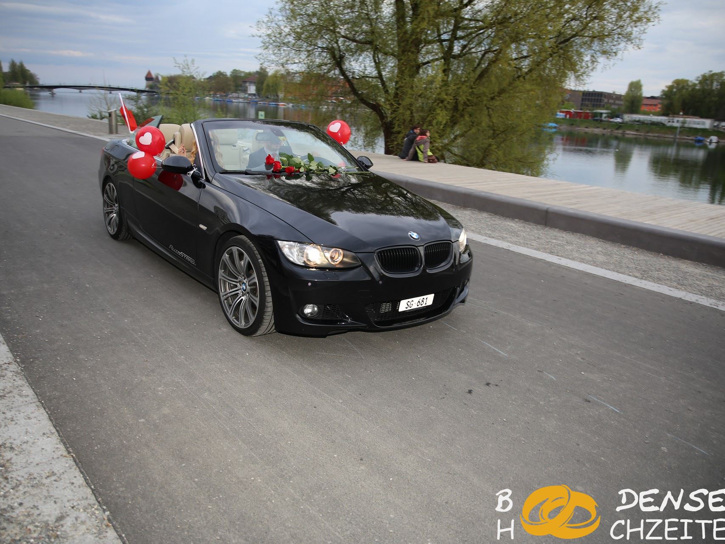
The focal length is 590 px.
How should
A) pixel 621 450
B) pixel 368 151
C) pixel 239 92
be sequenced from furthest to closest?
pixel 239 92
pixel 368 151
pixel 621 450

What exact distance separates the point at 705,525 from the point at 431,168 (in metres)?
14.1

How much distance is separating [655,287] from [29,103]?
5256 centimetres

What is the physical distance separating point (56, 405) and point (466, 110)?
21293 millimetres

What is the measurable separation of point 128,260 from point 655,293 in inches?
217

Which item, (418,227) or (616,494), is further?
(418,227)

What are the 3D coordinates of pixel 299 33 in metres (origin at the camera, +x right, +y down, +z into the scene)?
(-2.44, -9.17, 22.72)

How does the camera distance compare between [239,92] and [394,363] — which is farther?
[239,92]

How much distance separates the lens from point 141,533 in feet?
7.93

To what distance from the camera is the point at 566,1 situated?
19.6 meters

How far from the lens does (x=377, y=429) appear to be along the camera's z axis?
10.9 ft

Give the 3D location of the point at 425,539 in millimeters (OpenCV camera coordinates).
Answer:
(268, 1134, 2522)

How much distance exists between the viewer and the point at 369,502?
2723 millimetres

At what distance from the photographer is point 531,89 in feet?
70.9

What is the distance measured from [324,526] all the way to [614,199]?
10741mm

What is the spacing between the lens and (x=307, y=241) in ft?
13.1

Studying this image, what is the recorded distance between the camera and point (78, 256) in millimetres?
6109

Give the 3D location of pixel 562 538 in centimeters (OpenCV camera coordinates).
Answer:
(88, 117, 264)

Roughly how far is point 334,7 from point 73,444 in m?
22.1

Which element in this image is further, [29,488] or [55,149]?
[55,149]

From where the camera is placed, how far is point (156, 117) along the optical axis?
6553 mm

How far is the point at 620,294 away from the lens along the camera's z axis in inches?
244

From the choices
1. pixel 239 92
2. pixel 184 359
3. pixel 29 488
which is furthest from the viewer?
pixel 239 92
